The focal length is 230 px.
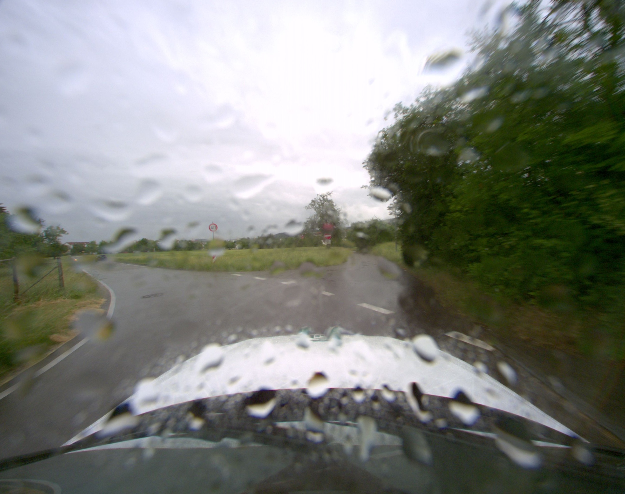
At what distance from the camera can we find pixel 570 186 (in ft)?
11.9

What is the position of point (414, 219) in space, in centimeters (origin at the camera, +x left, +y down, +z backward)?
(-348, -92, -834)

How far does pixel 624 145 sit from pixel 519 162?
44.5 inches

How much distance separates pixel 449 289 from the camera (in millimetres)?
5958

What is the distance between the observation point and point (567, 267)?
358cm

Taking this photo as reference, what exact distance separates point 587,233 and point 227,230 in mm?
17232

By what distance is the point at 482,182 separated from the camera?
173 inches

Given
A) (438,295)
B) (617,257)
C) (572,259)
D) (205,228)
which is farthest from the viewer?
(205,228)

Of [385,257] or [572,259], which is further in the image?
[385,257]

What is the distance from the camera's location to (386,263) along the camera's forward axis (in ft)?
53.1

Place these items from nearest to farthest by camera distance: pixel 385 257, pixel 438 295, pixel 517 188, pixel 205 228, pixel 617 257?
pixel 617 257
pixel 517 188
pixel 438 295
pixel 205 228
pixel 385 257

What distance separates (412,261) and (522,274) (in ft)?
25.2

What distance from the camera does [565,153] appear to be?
321 centimetres

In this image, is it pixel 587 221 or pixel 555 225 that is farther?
pixel 555 225

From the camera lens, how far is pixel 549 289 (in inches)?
150

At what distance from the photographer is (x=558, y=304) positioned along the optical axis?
366 cm

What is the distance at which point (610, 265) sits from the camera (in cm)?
297

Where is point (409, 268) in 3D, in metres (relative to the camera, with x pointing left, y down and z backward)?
(-4.84, 1.20, -12.23)

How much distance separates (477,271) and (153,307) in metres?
8.30

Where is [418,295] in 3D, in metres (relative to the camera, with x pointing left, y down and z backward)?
(-2.93, 1.41, -6.76)

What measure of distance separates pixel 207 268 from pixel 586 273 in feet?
56.5

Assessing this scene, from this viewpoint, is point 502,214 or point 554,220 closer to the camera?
point 554,220

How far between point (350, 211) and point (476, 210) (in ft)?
46.8
